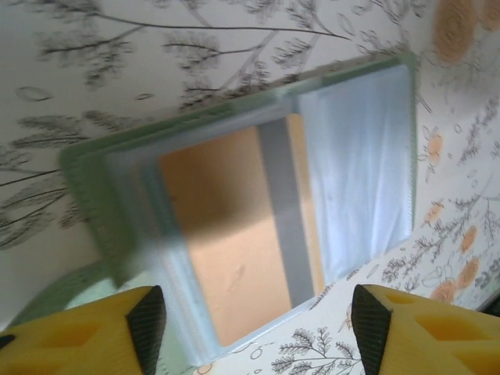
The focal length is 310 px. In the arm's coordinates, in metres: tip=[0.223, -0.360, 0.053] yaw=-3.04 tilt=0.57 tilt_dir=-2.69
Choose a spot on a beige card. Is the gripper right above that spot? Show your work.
Beige card: pixel (235, 235)
Going straight down, the gripper lands at: (217, 259)
Gap right in the image ≈ 0.008 m
Gap up in the image ≈ 0.008 m
Image right, in the arm's axes = (cos(yaw), sin(yaw)) = (cos(-3.04), sin(-3.04)) = (-0.995, -0.101)
Image up, in the arm's axes = (-sin(yaw), cos(yaw)) = (0.101, -0.995)
Move = gap right × image right + gap up × image up = 0.008 × (-0.995, -0.101) + 0.008 × (0.101, -0.995) = (-0.007, -0.009) m
New position = tip + move = (0.223, -0.360) + (-0.007, -0.009) = (0.216, -0.369) m
Length of the move = √((-0.007)² + (-0.009)²) = 0.011 m
Lined up (within 0.02 m)? 0.011 < 0.02, so yes
